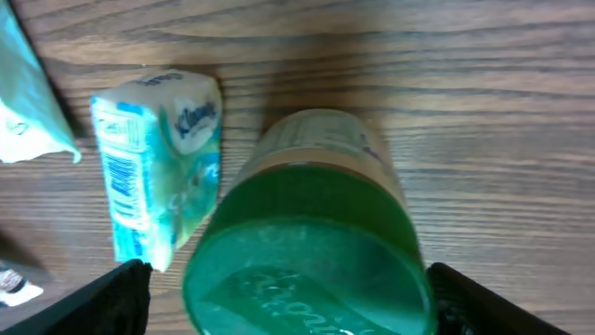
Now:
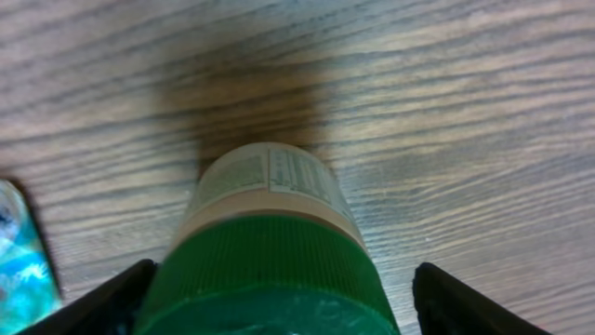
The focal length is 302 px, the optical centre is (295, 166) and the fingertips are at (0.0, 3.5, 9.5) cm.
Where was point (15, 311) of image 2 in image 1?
[197, 199]
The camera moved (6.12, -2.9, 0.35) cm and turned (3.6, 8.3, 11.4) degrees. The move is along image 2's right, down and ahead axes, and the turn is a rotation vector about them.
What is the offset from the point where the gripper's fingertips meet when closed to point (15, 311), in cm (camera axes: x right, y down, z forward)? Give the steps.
Match in image 1: (197, 199)
Lens distortion: small
With the camera's turn undone = (197, 199) rotated by (-3.6, -8.3, -11.4) degrees = (156, 245)
Shift in x = 156 - 15 = 141 px
Pixels from centre = 156 - 295 = -139 px
Depth = (focal length * move right - pixels from centre * move ahead) / shift = (302 * 6.12 - (-139) * 0.35) / 141 = (1848.24 - (-48.65)) / 141 = 1896.89 / 141 = 13.5 cm
Right of the camera = (x - centre x) * depth / focal length = (15 - 295) * 13.5 / 302 = -12.5 cm
Down from the camera = (y - centre y) * depth / focal length = (311 - 166) * 13.5 / 302 = 6.5 cm
Offset = (right, down, depth) - fingertips = (-12.5, 6.5, 13.5) - (0.0, 3.5, 9.5) = (-12.5, 3.0, 4.0) cm
Is that point where the fingertips would close? no
